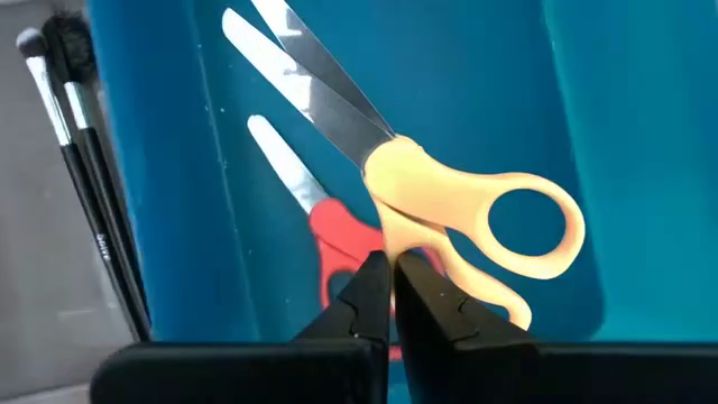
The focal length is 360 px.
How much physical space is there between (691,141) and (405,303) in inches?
5.05

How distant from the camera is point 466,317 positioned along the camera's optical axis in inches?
2.59

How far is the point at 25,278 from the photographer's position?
6.39 inches

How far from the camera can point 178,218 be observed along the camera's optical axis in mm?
125

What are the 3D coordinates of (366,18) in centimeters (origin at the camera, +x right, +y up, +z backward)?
(0.2, 9.0, -17.4)

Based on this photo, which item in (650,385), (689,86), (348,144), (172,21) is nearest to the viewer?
(650,385)

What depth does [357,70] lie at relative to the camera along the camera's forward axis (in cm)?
17.4

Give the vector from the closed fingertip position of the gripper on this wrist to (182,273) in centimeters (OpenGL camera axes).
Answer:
(-6.9, -0.3, -0.9)

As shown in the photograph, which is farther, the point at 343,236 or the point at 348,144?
the point at 343,236

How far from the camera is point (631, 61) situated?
144mm

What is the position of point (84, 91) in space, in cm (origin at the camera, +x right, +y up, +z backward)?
(-12.3, 5.1, -16.0)

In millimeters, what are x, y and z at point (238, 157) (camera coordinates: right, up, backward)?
(-57, 22, -170)

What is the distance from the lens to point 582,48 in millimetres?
164

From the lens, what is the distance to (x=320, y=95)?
9.5 centimetres

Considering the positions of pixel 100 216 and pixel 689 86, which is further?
pixel 100 216

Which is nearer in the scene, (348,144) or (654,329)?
(348,144)

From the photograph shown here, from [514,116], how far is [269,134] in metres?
0.12

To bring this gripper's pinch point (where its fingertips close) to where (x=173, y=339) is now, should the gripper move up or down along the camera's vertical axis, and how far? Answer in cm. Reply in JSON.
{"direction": "down", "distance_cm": 2.0}

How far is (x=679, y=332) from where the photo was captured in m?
0.15

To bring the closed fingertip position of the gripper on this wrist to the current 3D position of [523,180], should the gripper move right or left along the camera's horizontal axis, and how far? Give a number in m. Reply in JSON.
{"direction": "right", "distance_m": 0.037}

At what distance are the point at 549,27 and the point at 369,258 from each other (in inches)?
6.18

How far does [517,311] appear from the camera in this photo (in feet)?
0.39

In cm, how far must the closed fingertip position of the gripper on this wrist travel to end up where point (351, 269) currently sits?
6.2

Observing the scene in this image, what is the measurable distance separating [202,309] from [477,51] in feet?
0.55

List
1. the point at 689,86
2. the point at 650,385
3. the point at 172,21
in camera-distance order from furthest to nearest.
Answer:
the point at 172,21
the point at 689,86
the point at 650,385

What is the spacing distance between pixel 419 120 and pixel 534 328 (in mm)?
115

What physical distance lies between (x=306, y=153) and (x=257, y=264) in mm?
57
